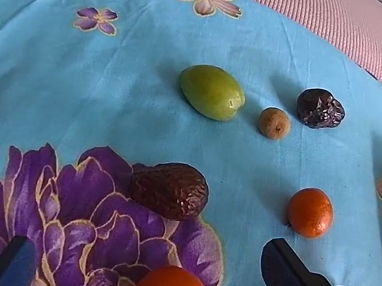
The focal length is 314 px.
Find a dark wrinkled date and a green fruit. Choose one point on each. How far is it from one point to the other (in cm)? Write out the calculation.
Dark wrinkled date: pixel (319, 109), depth ≈ 23.7 cm
Green fruit: pixel (211, 91), depth ≈ 21.9 cm
Gap in the image plane ≈ 10.1 cm
Depth gap = 23.7 − 21.9 = 1.8 cm
Straight-line distance = √(gap in the image plane² + depth gap²) = √(10.1² + 1.8²) = 10.3 cm
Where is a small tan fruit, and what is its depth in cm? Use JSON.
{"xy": [275, 122], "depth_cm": 22.8}
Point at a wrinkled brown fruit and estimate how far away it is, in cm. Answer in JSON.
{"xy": [169, 190], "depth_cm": 16.5}
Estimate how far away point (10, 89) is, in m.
0.201
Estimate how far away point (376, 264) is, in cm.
19.7
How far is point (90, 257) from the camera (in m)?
0.160
